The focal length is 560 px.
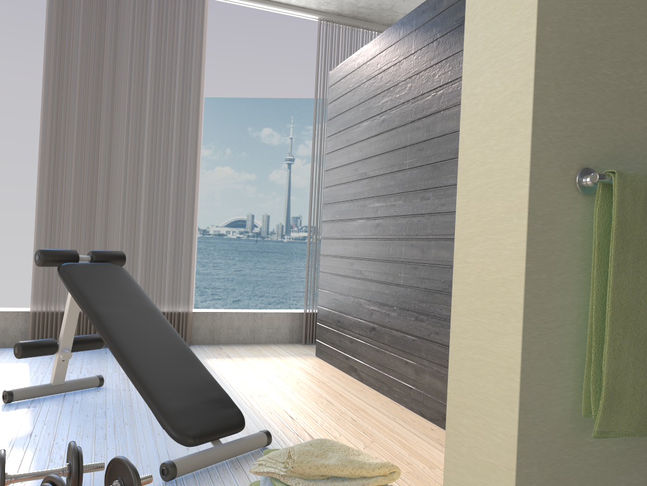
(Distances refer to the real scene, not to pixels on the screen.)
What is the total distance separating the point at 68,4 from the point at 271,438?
3.45 m

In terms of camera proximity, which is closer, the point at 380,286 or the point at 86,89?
the point at 380,286

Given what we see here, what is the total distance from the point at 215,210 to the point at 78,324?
3128 cm

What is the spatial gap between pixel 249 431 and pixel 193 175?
2.42m

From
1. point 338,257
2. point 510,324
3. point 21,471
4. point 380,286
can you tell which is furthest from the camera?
point 338,257

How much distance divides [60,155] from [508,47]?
3.76 metres

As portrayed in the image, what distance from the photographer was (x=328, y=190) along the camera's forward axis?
412cm

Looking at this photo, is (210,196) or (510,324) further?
(210,196)

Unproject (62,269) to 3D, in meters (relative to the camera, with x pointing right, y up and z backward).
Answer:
(-1.19, -0.12, -2.54)

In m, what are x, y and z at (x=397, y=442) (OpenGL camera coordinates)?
(0.32, -0.86, -2.41)

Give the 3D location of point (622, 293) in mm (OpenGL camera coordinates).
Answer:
(472, -80, -885)

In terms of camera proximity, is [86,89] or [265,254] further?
[265,254]

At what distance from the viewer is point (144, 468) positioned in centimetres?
200

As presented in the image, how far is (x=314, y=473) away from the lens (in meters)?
1.57

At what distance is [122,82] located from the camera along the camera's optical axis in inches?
163

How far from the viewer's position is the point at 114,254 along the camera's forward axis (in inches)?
112

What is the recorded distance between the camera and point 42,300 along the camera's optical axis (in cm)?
395

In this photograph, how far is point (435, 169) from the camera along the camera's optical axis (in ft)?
9.12

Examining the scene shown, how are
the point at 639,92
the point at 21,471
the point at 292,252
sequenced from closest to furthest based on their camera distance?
the point at 639,92, the point at 21,471, the point at 292,252

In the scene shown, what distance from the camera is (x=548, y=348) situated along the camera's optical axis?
914mm

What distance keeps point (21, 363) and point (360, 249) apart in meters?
2.24

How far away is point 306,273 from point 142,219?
137 centimetres

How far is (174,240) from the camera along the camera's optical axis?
4.28 meters
